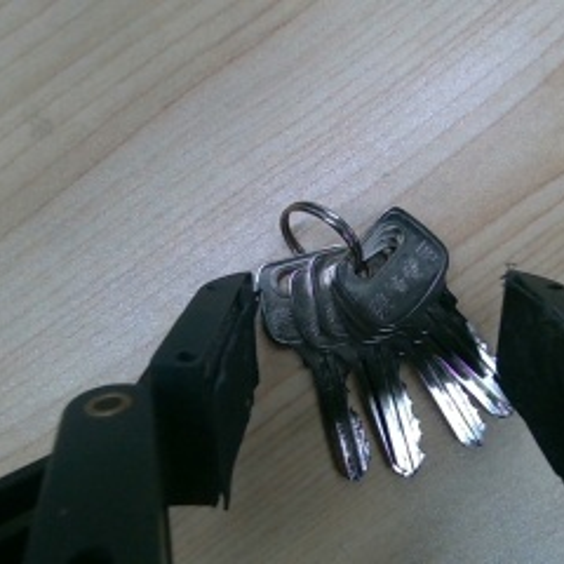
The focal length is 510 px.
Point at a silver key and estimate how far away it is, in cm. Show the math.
Location: (330, 370)
Edges: (280, 260), (348, 478)
Apparent size = √((348 − 280)² + (478 − 260)²) = 228 px
True size ≈ 5.1 cm
Distance = focal length × true size ÷ apparent size = 510 × 5.1 ÷ 228 = 11.4 cm
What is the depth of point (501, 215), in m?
0.118
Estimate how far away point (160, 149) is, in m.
0.118
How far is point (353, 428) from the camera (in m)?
0.113
